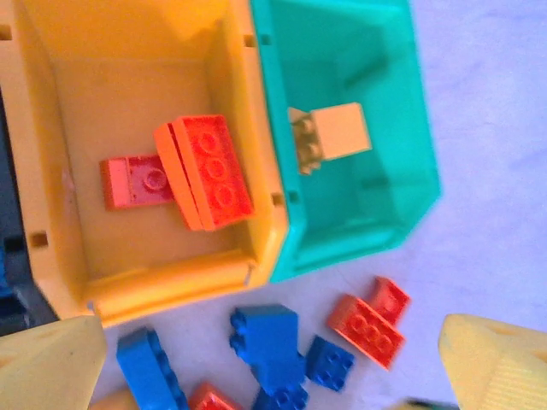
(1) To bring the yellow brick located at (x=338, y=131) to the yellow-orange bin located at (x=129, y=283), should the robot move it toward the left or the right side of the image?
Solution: left
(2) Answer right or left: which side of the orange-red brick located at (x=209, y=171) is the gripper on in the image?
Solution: right
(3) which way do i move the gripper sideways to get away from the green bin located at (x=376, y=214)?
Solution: left
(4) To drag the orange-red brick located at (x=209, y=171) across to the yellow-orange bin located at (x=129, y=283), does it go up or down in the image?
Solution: down
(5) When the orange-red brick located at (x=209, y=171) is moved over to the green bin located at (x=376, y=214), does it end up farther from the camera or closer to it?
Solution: farther
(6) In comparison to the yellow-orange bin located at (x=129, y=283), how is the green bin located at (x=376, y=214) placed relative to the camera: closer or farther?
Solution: farther
